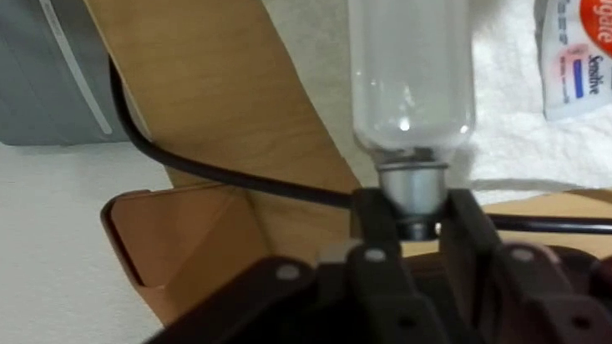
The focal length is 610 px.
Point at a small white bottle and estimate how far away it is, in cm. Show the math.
Pixel: (411, 45)
Edges: (351, 86), (473, 81)
Size in pixels = sqrt((473 - 351)^2 + (86 - 81)^2) = 122 px
True size ≈ 3.1 cm
Distance = focal length * true size / size in pixels = 610 * 3.1 / 122 = 15.5 cm
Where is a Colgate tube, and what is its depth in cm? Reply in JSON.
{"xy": [599, 23], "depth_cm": 21.3}
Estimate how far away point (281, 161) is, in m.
0.284
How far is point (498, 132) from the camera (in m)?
0.263
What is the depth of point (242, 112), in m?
0.266
